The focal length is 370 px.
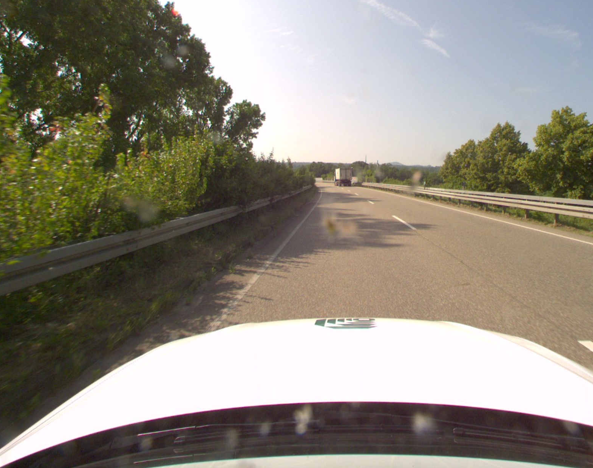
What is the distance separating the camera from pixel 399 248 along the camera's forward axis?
309 inches

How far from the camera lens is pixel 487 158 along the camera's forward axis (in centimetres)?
3877

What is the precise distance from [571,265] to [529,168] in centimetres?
2511

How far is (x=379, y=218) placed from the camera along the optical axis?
13.9 meters

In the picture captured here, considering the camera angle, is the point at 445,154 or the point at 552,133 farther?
the point at 445,154

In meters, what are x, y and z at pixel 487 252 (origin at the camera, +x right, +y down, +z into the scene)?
(4.11, 0.39, 7.15)

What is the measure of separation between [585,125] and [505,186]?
1339 cm

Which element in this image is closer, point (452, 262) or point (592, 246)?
point (452, 262)

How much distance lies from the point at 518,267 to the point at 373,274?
2.50 m

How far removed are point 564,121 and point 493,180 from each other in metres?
12.8

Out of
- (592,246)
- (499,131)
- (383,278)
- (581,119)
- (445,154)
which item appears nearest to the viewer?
(383,278)

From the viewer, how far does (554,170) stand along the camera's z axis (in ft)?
94.5

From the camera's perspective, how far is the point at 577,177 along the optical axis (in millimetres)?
24650

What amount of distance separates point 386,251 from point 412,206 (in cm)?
1338

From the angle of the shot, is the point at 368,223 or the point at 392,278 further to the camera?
the point at 368,223

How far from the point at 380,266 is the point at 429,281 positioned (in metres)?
1.08

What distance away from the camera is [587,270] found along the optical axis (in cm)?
551

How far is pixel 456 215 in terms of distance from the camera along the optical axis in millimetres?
14660

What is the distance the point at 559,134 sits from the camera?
25053 millimetres

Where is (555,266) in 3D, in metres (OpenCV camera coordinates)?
(4.54, 0.58, 5.79)

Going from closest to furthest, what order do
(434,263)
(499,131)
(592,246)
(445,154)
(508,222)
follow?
(434,263)
(592,246)
(508,222)
(499,131)
(445,154)

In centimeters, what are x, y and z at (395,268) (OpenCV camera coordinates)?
(187, 58, 620)

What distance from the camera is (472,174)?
39998 millimetres
